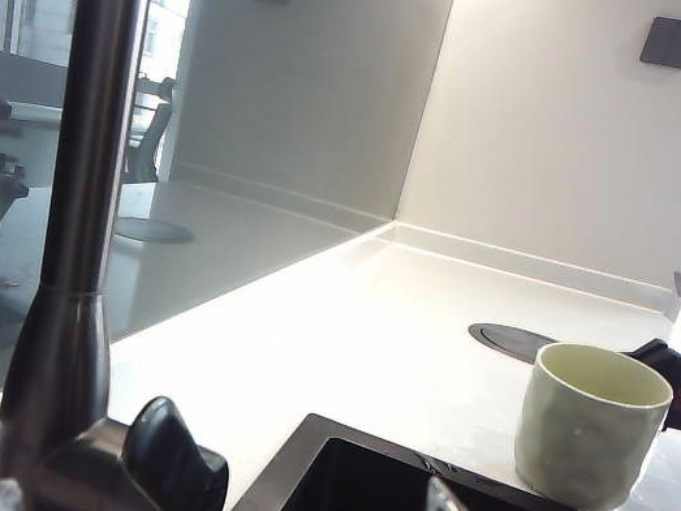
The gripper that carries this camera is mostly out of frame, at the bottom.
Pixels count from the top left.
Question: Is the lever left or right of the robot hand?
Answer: left

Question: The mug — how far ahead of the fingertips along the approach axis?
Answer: 9.6 inches

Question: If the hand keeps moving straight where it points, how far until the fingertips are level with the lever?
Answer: 2.2 inches

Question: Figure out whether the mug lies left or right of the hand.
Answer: right

